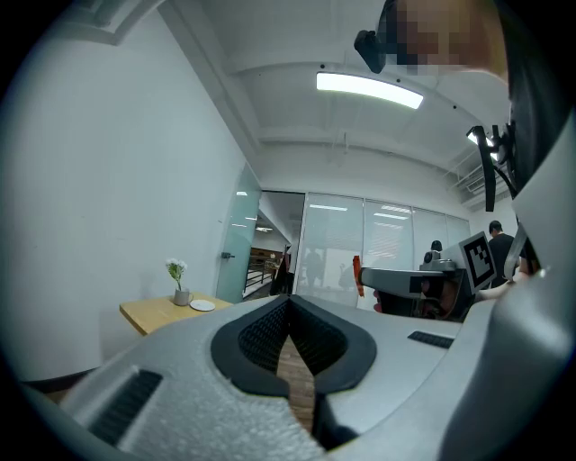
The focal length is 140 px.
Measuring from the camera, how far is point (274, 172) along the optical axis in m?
2.645

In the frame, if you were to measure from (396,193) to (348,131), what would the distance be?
1555mm

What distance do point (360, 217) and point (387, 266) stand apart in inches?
40.33

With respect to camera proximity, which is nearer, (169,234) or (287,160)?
(169,234)

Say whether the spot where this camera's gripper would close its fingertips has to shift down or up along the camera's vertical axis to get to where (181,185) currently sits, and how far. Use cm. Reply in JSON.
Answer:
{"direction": "up", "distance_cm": 42.5}

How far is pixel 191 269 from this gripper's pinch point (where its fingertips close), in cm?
148.0

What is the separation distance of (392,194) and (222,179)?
3020 mm

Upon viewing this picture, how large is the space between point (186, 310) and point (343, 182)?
9.291ft

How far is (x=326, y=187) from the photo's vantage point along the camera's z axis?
2471mm

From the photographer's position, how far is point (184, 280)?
106.1cm

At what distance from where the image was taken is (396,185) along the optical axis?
2.337m

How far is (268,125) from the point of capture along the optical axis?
2299 mm

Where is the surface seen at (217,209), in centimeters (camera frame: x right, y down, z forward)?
(-85.4, -23.6, 150.0)

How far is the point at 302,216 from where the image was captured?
241.5cm

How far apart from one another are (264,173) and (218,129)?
1471 mm

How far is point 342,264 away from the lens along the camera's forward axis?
2175 millimetres

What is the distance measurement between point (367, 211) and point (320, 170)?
1.200 meters

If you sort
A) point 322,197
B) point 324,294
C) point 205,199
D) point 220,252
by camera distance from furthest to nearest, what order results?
point 322,197, point 324,294, point 220,252, point 205,199

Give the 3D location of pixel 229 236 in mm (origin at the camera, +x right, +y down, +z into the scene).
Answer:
(-789, 97, 1727)

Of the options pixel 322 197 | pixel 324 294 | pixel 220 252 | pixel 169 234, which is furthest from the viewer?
pixel 322 197

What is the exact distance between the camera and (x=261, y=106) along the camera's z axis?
6.097ft

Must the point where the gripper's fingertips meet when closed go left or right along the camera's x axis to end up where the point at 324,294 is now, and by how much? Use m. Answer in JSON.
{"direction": "right", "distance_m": 0.590}

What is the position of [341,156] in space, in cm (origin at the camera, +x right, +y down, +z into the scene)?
(111.5, -155.0, 257.3)

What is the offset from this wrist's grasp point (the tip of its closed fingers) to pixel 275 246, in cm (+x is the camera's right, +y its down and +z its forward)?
(-35.8, 40.5, 347.1)

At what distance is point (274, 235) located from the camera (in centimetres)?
365.6

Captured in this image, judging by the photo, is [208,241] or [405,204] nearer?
[208,241]

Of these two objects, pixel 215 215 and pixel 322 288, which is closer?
pixel 215 215
